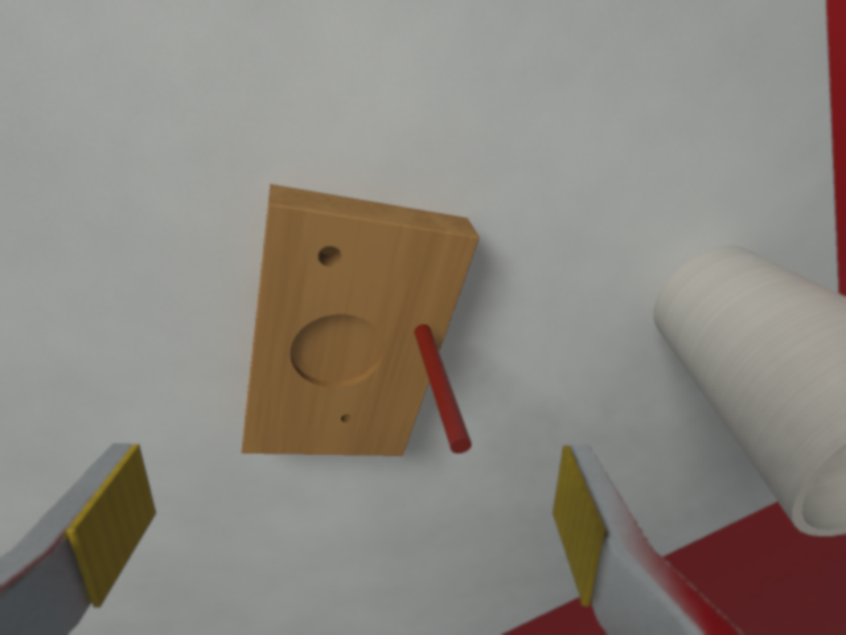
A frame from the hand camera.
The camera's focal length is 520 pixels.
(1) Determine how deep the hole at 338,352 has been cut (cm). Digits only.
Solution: 0.3
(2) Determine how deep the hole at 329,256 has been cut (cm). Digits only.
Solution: 0.8
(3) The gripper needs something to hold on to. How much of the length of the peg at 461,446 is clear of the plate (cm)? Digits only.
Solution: 5.3
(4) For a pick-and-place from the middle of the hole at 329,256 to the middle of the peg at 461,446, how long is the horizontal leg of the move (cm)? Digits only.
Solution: 4.4
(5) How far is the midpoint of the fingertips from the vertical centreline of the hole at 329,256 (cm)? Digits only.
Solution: 0.5
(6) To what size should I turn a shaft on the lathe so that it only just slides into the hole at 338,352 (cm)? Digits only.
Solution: 3.3
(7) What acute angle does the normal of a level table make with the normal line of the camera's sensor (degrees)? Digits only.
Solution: 37
